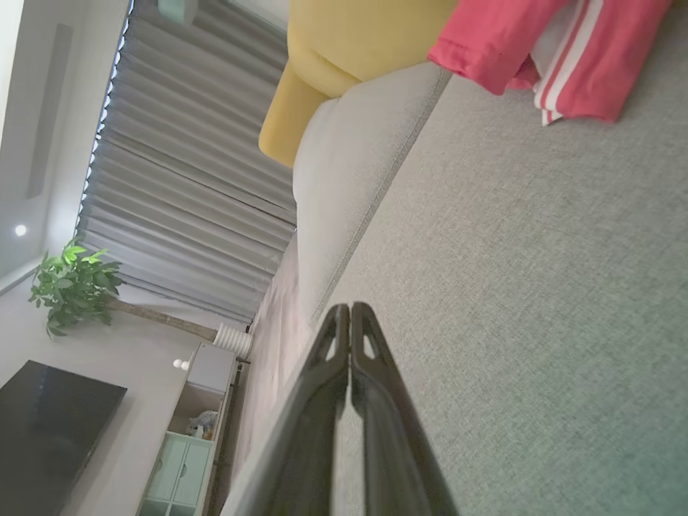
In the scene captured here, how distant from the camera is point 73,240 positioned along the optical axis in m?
3.522

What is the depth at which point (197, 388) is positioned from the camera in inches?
105.48

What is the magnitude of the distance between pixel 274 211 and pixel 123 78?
5.698 feet

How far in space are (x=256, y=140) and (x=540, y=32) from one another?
3.635m

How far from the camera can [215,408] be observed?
2.770m

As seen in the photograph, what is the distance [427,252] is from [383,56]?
2.629ft

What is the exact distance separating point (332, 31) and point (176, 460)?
234.6cm

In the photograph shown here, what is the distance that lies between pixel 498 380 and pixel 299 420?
12.8 centimetres

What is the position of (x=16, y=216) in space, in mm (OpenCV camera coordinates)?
(-2764, -358, 2946)

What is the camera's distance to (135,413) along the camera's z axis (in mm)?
2543

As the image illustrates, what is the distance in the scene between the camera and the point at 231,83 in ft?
10.904

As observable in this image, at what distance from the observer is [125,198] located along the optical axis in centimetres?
356.1

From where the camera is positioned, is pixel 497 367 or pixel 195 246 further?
pixel 195 246

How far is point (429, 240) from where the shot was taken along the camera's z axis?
260mm

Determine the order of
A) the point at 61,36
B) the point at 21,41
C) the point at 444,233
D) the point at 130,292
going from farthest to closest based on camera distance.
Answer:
the point at 130,292
the point at 61,36
the point at 21,41
the point at 444,233

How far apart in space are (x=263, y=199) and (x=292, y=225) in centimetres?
39.9

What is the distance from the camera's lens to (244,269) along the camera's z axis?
399.9 cm

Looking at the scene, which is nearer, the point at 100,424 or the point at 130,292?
the point at 100,424

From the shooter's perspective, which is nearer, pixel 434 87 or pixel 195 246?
pixel 434 87

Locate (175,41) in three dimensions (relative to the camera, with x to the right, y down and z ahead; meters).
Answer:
(-1.449, -1.862, 3.151)

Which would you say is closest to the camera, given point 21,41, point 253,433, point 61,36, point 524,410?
point 524,410

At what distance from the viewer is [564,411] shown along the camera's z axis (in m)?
0.130

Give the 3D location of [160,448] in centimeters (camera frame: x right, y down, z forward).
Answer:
(-112.7, 117.3, 206.6)
